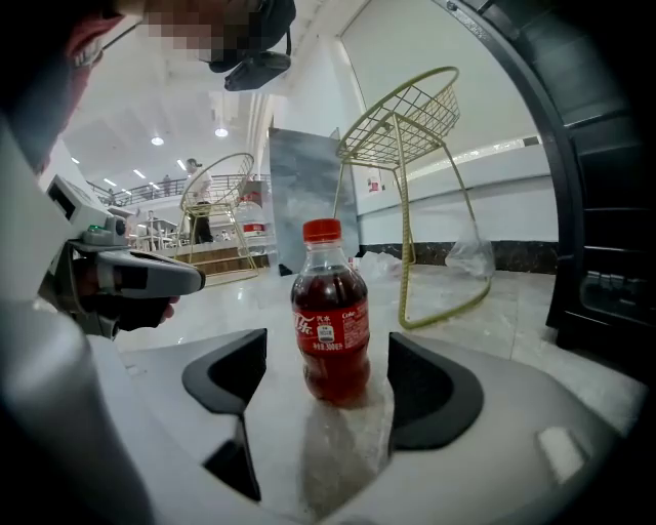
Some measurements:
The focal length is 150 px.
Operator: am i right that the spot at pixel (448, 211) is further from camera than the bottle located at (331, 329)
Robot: yes
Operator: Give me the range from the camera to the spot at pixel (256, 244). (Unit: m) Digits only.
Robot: 1.181
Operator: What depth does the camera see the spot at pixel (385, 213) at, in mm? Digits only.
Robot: 804
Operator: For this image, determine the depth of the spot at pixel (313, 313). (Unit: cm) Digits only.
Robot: 9.6
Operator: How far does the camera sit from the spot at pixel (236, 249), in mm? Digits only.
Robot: 1386
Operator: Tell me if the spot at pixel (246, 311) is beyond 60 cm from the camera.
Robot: no
